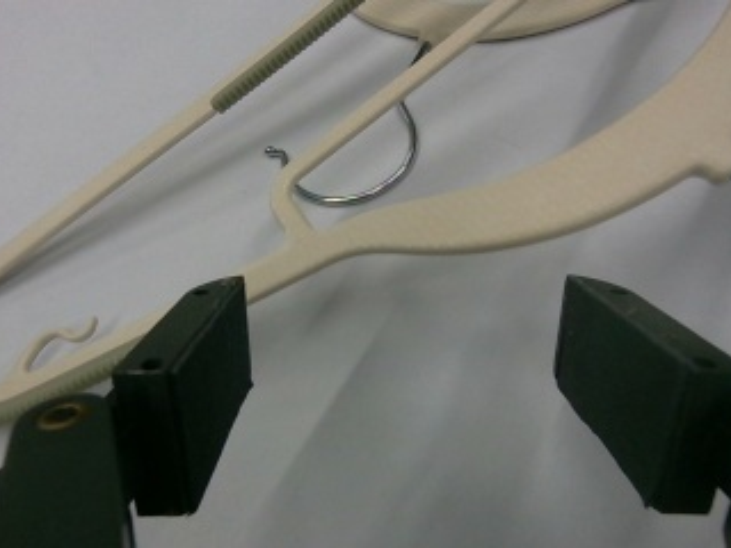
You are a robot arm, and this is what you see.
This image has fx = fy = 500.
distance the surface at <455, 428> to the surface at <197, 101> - 16 centimeters.
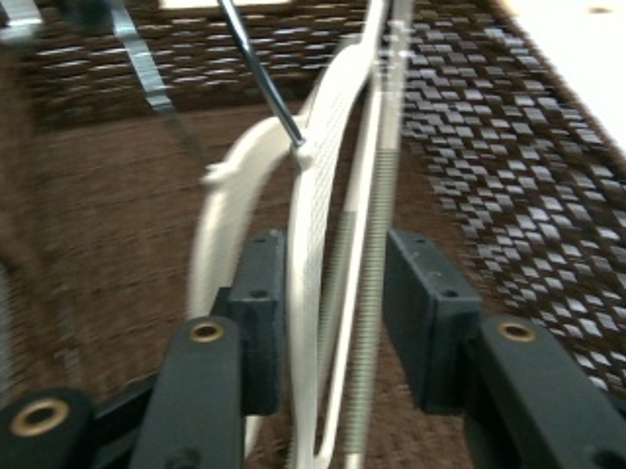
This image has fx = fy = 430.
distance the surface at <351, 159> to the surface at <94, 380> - 21 centimeters.
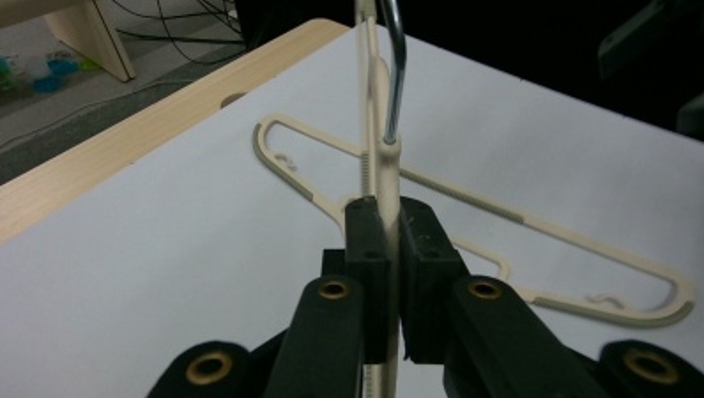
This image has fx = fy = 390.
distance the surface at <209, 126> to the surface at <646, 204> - 45 centimeters.
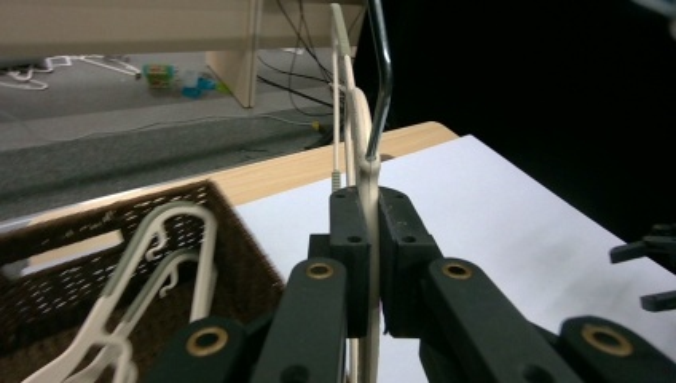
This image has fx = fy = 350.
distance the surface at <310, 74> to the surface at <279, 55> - 33 centimeters.
